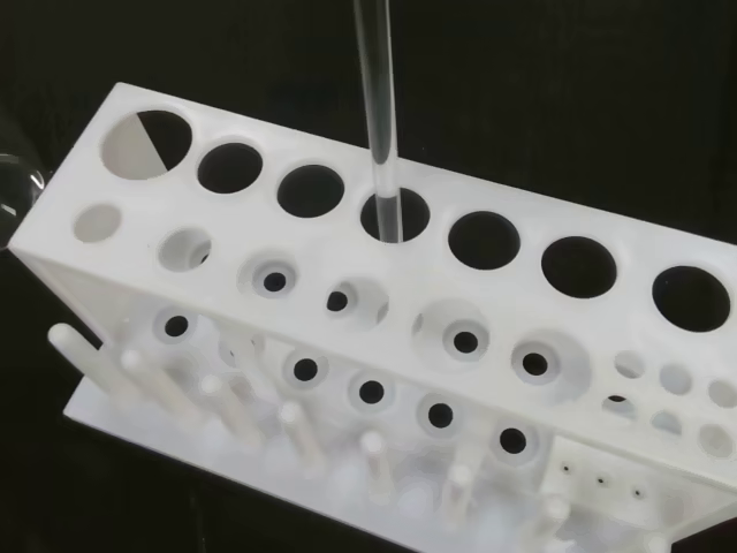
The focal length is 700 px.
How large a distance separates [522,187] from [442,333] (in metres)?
0.087

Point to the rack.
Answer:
(287, 289)

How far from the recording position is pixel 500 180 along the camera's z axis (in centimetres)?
33.0

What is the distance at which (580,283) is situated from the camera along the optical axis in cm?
30.3

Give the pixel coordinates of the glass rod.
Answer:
[378,105]

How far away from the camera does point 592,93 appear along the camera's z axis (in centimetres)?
35.1

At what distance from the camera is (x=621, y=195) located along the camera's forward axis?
32.3 centimetres

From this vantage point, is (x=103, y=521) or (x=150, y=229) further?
(x=103, y=521)

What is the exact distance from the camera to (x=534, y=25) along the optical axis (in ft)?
1.226

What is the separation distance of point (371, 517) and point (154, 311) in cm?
12.3

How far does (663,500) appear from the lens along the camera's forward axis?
23.8cm

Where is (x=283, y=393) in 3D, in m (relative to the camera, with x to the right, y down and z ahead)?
(-0.035, 0.046, 0.276)

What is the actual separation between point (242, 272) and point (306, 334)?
0.031m

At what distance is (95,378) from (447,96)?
0.213 m

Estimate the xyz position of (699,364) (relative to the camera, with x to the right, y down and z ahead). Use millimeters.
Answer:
(87, 23, 189)

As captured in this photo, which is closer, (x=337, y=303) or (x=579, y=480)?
(x=579, y=480)

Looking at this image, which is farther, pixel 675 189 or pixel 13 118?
pixel 13 118

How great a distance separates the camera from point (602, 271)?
1.006ft

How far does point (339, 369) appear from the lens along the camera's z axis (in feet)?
0.922
